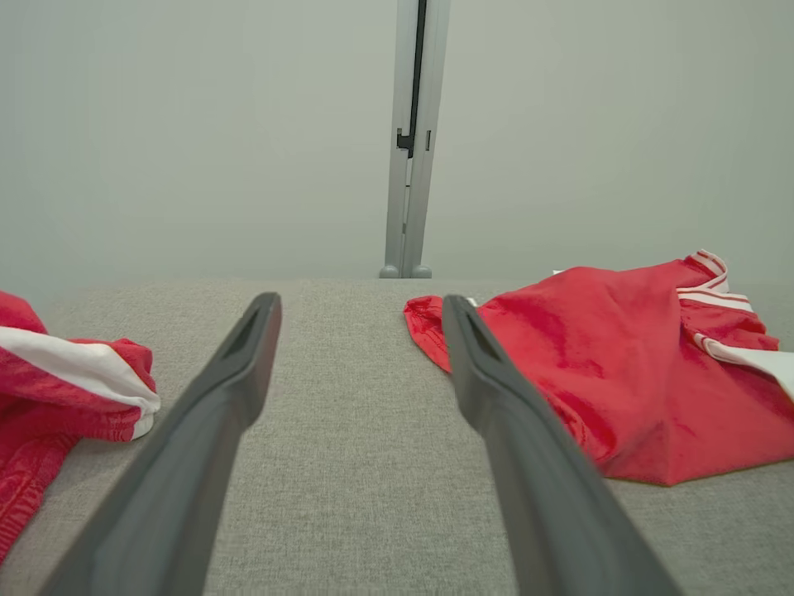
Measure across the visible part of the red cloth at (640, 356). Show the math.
Real span ~ 16.8 cm
Endpoints: (602, 270), (695, 477)
Apparent span = sqrt((695 - 602)**2 + (477 - 270)**2) = 227 px
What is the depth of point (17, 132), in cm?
67.1
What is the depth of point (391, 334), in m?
0.362
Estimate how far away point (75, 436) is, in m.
0.247
